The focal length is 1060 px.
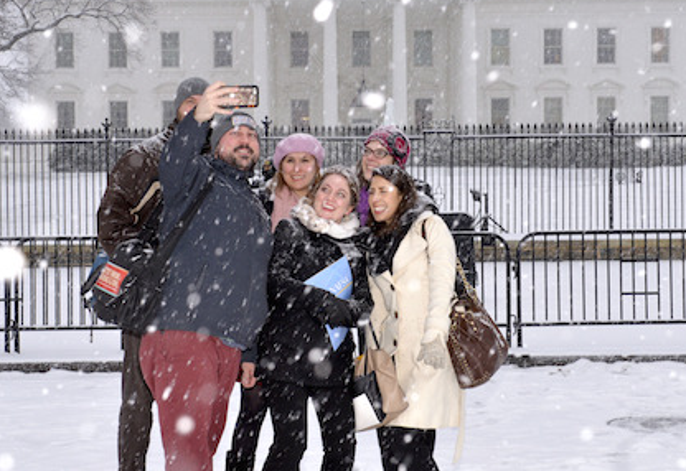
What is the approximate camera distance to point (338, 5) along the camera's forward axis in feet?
172

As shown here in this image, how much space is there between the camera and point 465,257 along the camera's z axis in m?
7.13

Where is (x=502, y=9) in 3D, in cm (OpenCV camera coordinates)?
(842, -1200, 5562)

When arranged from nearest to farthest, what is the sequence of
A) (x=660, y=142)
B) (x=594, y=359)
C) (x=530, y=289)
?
(x=594, y=359) → (x=530, y=289) → (x=660, y=142)

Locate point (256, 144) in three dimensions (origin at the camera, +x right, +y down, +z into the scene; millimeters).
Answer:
(-389, -411, 4725)

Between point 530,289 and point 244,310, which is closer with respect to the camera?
point 244,310

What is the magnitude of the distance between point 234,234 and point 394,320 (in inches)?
35.9

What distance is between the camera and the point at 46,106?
55.3m

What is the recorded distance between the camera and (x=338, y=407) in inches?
197

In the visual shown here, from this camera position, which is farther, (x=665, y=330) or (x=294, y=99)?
(x=294, y=99)

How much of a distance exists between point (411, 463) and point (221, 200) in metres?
1.55

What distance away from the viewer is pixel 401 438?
502 cm

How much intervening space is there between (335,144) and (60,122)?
35.4m

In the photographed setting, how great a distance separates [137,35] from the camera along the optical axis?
5528cm

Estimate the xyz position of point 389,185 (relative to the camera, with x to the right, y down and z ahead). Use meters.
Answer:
(0.22, -0.24, 5.03)

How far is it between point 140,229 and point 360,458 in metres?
2.65

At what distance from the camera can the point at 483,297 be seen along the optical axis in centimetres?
1418

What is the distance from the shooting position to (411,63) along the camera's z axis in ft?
182

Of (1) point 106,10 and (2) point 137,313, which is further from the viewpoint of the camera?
(1) point 106,10

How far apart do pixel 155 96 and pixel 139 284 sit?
52227 millimetres

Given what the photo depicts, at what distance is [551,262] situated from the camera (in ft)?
60.8

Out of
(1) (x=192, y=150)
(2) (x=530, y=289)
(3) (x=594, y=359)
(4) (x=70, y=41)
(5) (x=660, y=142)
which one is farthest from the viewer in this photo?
(4) (x=70, y=41)

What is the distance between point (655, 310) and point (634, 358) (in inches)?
137
